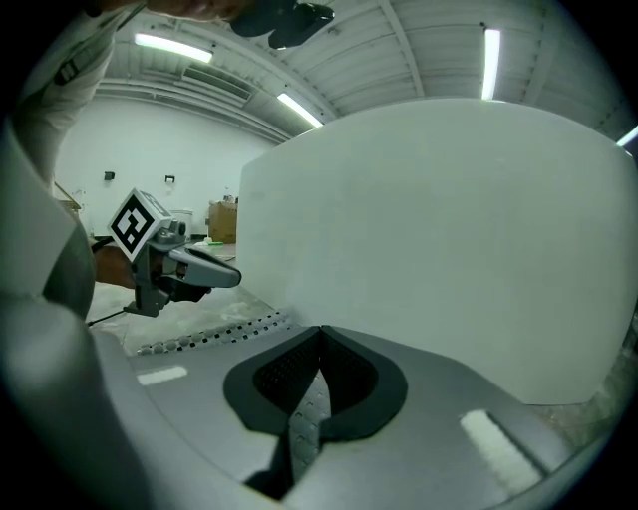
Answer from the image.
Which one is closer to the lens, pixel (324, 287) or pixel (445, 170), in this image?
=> pixel (445, 170)
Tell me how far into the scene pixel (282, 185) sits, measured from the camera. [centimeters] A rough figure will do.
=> 41
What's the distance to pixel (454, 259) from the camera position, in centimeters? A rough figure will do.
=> 19
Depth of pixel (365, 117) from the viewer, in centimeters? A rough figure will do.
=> 25
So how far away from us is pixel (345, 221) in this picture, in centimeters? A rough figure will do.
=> 30
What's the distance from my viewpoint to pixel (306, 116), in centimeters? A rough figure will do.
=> 223
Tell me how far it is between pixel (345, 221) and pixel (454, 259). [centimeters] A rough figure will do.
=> 21
